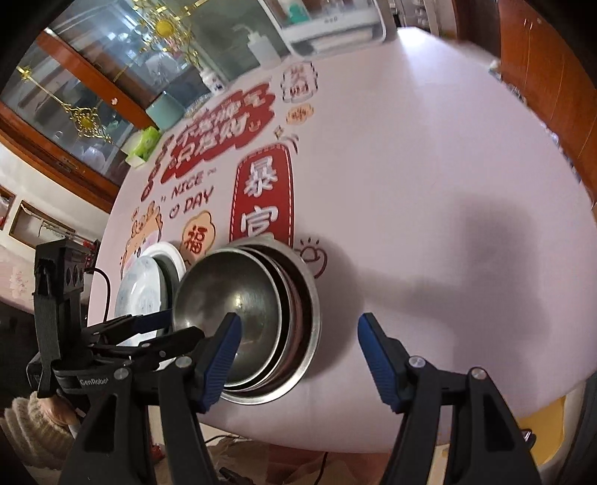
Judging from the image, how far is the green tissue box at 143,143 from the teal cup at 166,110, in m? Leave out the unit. 0.137
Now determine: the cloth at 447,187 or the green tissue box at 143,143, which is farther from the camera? green tissue box
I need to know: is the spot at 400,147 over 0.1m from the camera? yes
